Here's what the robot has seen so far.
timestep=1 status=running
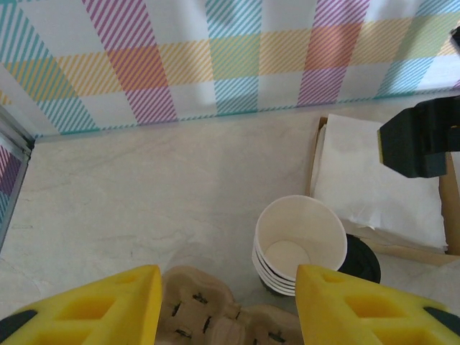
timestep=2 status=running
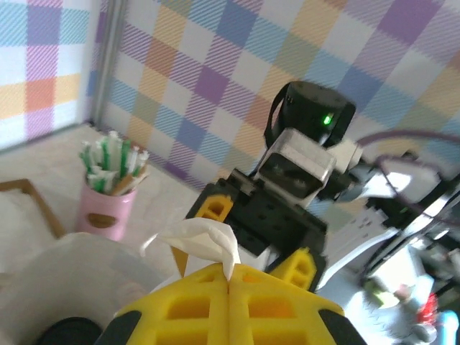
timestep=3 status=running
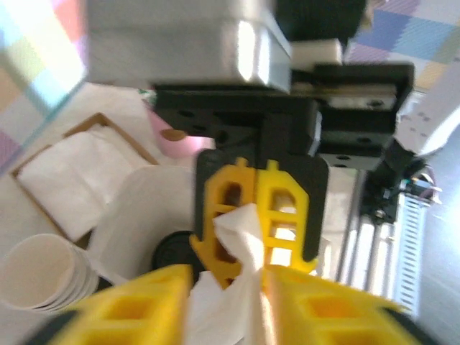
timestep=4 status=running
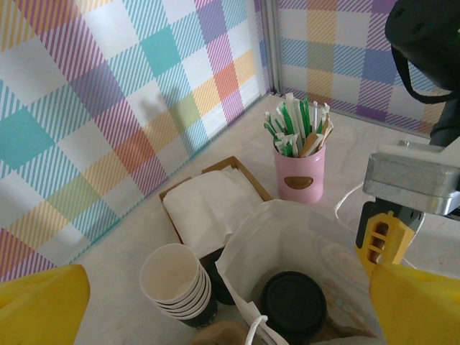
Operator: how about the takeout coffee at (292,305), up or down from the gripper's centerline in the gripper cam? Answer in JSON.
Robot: {"result": "down"}
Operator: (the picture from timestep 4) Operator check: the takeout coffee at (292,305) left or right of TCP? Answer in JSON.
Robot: {"result": "right"}
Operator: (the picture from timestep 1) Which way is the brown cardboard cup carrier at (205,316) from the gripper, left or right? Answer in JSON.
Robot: {"result": "left"}
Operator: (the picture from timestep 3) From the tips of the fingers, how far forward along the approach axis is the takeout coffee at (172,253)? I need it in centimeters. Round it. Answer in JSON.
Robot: {"result_cm": 23}
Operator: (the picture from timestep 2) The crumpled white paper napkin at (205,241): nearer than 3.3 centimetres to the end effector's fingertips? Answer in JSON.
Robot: {"result": true}
